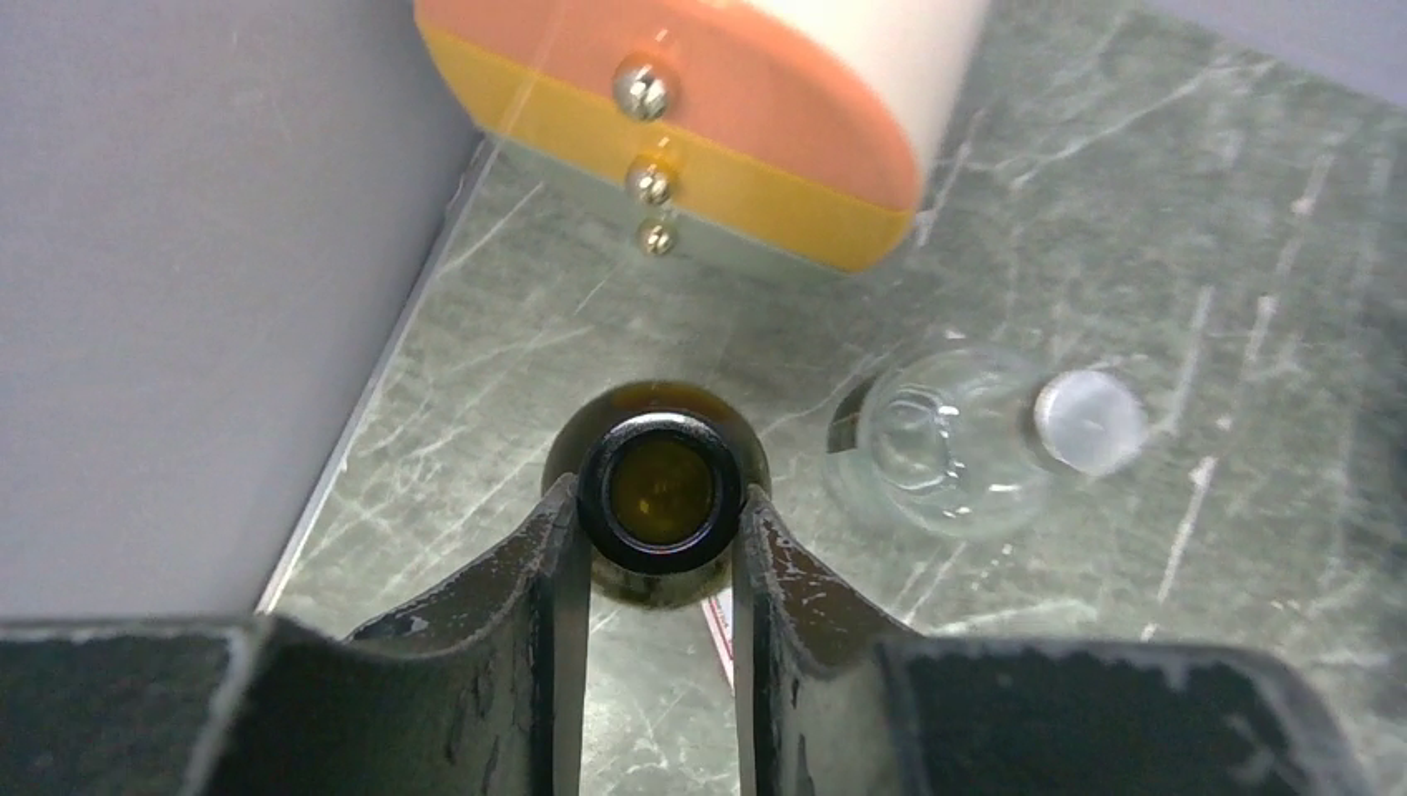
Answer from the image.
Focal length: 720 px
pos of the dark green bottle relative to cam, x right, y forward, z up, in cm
(-0.9, 14.4, -0.9)

